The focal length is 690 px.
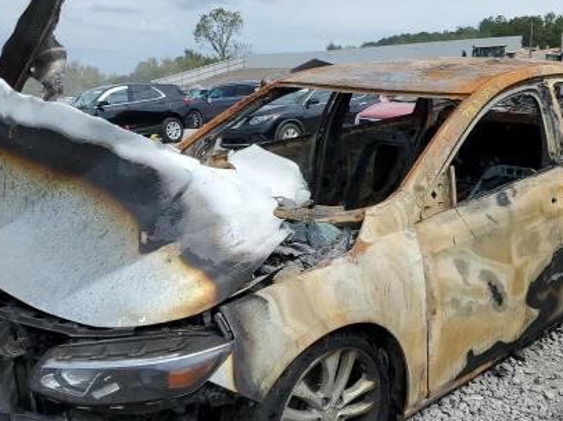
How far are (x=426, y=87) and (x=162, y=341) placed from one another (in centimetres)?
189

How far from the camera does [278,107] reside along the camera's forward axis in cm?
508

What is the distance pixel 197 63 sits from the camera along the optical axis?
66207mm

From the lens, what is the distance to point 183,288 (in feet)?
8.04

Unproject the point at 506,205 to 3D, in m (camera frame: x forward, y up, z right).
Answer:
(3.22, 0.02, 1.07)

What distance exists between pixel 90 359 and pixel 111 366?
83mm

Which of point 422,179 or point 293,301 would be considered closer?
point 293,301

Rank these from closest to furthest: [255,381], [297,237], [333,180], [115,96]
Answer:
1. [255,381]
2. [297,237]
3. [333,180]
4. [115,96]

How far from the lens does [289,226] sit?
2.89 m

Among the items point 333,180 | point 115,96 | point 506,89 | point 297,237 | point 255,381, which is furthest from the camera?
point 115,96

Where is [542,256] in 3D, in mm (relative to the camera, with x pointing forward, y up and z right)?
(3365, -231, 1304)

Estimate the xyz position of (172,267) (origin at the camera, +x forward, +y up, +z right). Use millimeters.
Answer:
(2492, -208, -391)

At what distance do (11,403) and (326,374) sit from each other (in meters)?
1.16

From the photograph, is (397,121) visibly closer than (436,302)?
No

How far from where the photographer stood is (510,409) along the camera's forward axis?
11.0 feet

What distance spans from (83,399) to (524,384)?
7.84 feet

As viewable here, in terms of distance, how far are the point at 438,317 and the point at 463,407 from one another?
753 millimetres

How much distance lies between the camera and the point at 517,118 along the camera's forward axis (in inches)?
176

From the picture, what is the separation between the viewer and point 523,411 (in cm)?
333

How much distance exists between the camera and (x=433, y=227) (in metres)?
2.95

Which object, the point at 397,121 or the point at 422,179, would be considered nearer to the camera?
the point at 422,179

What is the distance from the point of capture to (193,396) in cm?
233

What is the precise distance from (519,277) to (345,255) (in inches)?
41.8
